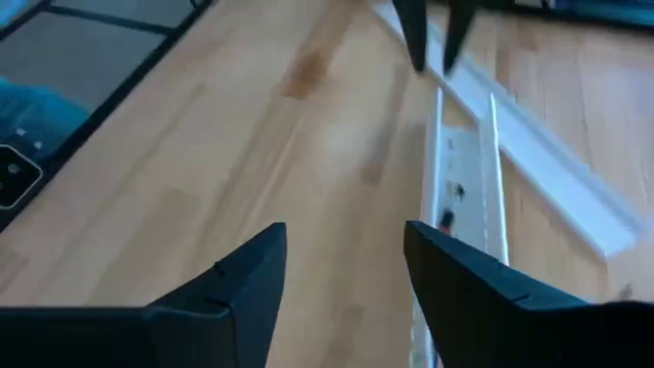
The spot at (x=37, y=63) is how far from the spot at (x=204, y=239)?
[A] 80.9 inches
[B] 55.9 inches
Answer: [A] 80.9 inches
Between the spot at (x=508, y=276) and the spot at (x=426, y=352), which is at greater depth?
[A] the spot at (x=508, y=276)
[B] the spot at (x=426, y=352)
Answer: [B] the spot at (x=426, y=352)
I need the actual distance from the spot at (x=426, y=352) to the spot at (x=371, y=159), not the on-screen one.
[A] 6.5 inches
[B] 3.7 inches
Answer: [A] 6.5 inches
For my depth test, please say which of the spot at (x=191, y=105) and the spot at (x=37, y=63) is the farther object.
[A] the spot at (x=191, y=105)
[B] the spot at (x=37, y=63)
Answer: [B] the spot at (x=37, y=63)
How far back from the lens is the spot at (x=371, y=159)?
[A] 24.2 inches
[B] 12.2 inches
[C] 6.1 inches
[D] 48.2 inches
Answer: [B] 12.2 inches
